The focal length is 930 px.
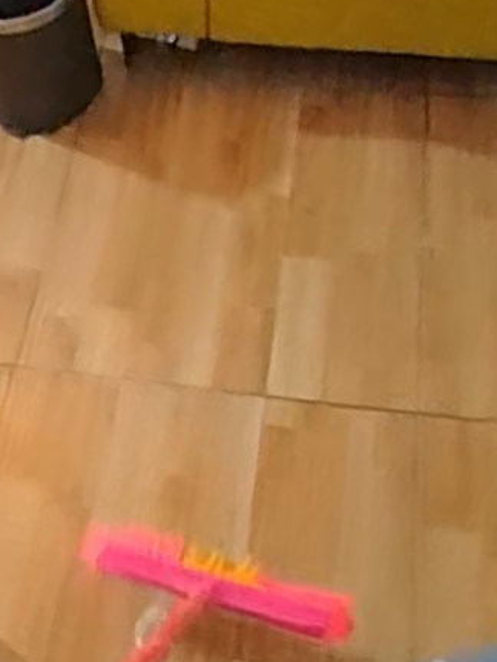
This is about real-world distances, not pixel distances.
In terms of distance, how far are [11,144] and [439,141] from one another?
0.718 meters

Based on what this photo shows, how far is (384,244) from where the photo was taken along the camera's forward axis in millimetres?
1444

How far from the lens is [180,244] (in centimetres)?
145.6

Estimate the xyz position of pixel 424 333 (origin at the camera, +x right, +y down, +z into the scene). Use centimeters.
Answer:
(25.9, 0.1, 138.3)

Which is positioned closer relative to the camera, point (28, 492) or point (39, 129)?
point (28, 492)

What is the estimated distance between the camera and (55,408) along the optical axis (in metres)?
1.361

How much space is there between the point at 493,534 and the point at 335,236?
19.33 inches

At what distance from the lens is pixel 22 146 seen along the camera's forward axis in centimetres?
153.8

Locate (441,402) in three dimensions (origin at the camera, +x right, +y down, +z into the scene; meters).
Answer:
(0.272, 0.098, 1.339)

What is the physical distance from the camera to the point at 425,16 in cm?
138.7

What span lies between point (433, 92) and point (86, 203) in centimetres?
59.4

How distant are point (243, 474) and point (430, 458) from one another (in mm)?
259

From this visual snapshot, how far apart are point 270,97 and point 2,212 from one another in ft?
1.625

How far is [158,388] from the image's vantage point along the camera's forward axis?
1.362 meters

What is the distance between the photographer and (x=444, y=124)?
151.8 cm

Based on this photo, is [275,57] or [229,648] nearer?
[229,648]

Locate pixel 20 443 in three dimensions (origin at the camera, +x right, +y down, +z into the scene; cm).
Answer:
(-32.5, 15.7, 135.2)

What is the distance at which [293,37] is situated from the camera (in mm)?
1453

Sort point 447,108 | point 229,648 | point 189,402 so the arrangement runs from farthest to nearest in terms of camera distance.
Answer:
1. point 447,108
2. point 189,402
3. point 229,648

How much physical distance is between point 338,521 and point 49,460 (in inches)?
16.24

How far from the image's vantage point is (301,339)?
1.397 metres

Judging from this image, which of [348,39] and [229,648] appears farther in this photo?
[348,39]

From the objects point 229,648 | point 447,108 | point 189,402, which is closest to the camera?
point 229,648
